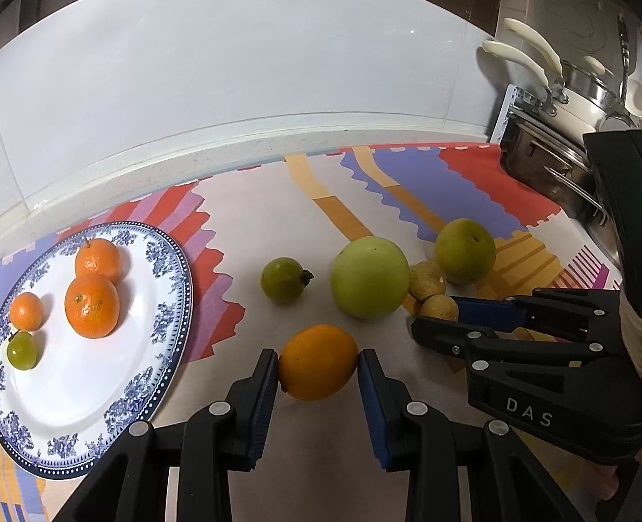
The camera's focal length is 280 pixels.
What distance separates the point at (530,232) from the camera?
Approximately 27.6 cm.
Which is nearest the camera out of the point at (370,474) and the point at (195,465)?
The point at (195,465).
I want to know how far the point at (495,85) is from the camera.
Approximately 35.9 cm.
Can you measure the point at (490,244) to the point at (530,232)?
Approximately 17.4 cm.
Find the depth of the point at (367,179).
Approximately 30.8 cm.
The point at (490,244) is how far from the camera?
Approximately 17.6 cm.
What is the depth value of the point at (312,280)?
Approximately 19.0 cm.
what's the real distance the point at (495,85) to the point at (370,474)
Approximately 58.2 cm.
